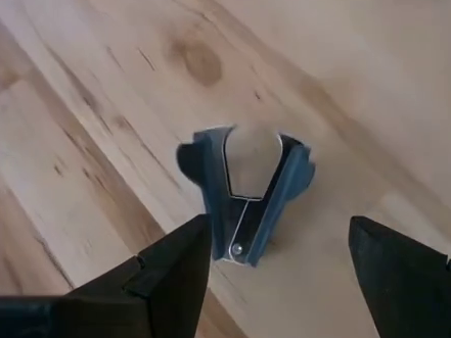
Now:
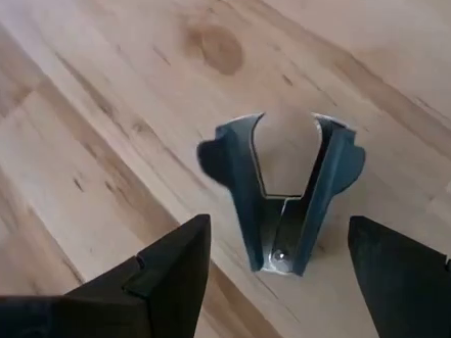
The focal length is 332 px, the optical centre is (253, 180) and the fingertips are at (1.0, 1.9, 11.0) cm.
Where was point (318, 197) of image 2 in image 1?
[274, 201]
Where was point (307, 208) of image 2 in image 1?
[264, 210]
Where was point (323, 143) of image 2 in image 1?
[283, 156]
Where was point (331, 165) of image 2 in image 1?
[288, 176]
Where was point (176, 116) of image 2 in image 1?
[156, 117]
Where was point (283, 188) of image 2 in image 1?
[246, 190]
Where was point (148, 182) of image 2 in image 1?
[124, 173]
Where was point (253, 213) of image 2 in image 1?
[219, 211]
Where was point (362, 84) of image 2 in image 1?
[320, 106]
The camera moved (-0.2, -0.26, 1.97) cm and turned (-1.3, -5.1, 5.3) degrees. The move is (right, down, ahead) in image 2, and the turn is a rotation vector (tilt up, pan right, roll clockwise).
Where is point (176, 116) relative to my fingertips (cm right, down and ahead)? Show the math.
Match in image 1: (156, 117)
Lens distortion: small
Corrected for the turn = (156, 117) rotated by (1.3, 5.1, -5.3) degrees = (181, 118)
Disparity in x = 181 − 176 = 5 px, too small to triangulate
Estimated depth ≈ 15.2 cm
Right of the camera = (x − centre x) × depth / focal length = (176 − 253) × 15.2 / 332 = -3.5 cm
Down from the camera = (y − centre y) × depth / focal length = (116 − 180) × 15.2 / 332 = -2.9 cm
From the fingertips = (right, down, depth) − fingertips = (-3.5, -2.9, 15.2) − (1.0, 1.9, 11.0) = (-4.5, -4.8, 4.2) cm
Would the fingertips close on that exact spot? no
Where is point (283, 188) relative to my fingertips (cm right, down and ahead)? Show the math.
Match in image 1: (246, 190)
Lens distortion: small
Corrected for the turn = (246, 190) rotated by (1.3, 5.1, -5.3) degrees = (276, 182)
Disparity in x = 276 − 283 = -7 px, too small to triangulate
Estimated depth ≈ 13.4 cm
Right of the camera = (x − centre x) × depth / focal length = (283 − 253) × 13.4 / 332 = 1.2 cm
Down from the camera = (y − centre y) × depth / focal length = (188 − 180) × 13.4 / 332 = 0.3 cm
From the fingertips = (right, down, depth) − fingertips = (1.2, 0.3, 13.4) − (1.0, 1.9, 11.0) = (0.2, -1.6, 2.4) cm
Would the fingertips close on that exact spot? no
